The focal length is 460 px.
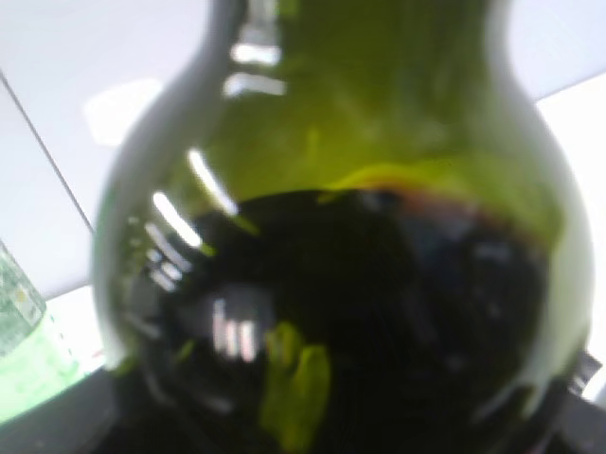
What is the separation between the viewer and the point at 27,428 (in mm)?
66

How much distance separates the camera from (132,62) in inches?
15.08

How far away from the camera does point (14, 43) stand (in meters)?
0.358

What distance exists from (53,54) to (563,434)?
1.357 ft

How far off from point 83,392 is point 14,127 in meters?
0.372

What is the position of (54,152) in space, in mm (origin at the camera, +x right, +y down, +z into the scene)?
(-211, -51, 393)

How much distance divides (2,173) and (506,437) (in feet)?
1.408

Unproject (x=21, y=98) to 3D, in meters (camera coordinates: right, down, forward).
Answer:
(-0.226, -0.091, 0.372)

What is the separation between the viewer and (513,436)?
7.4cm

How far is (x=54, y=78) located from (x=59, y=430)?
1.235 feet

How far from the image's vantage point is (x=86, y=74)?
378 mm

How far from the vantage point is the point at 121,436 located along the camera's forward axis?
69mm

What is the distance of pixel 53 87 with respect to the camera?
1.234ft

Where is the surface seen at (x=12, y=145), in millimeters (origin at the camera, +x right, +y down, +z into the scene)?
(-239, -56, 382)

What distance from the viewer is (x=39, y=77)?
1.214 feet

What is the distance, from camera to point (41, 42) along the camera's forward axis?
0.364 metres
